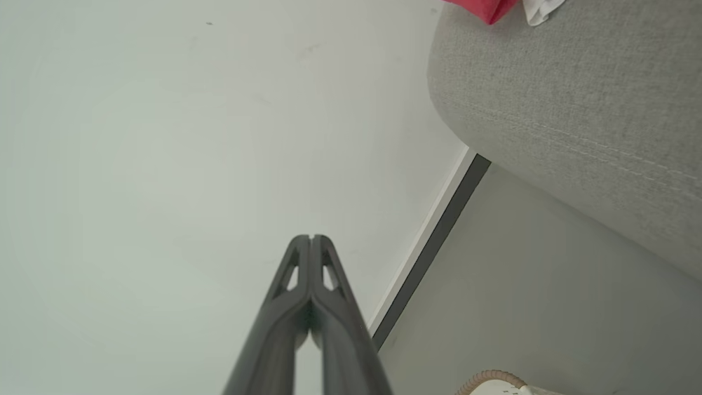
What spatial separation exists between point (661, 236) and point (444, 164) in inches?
21.27

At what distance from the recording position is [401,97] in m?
0.654

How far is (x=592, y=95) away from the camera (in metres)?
0.200

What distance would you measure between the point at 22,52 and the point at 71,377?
746 millimetres

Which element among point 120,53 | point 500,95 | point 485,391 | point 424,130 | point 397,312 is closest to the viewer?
point 500,95

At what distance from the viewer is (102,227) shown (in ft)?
2.045

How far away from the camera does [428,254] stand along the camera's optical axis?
0.797 meters

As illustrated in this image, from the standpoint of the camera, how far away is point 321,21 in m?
0.578

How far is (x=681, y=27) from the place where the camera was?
0.512ft

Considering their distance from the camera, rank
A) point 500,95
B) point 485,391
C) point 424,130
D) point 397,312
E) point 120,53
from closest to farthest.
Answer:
point 500,95 → point 485,391 → point 120,53 → point 424,130 → point 397,312

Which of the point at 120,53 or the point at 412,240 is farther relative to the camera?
the point at 412,240

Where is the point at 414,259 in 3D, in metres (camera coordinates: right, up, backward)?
(0.143, -0.144, -0.797)

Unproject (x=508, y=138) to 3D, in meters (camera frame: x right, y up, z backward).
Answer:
(0.122, 0.046, -0.286)

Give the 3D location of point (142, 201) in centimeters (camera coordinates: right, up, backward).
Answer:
(-40.4, -0.5, -62.1)

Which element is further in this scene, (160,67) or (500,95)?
(160,67)

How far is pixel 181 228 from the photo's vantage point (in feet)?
2.157

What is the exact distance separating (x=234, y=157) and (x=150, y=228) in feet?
0.751

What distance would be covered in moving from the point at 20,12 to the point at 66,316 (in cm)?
60.4

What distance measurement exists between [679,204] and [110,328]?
94.2 cm

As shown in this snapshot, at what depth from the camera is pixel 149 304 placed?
0.708 meters

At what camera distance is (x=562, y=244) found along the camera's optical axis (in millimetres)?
564

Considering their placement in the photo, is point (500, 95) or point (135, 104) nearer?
point (500, 95)

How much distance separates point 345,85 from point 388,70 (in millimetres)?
81
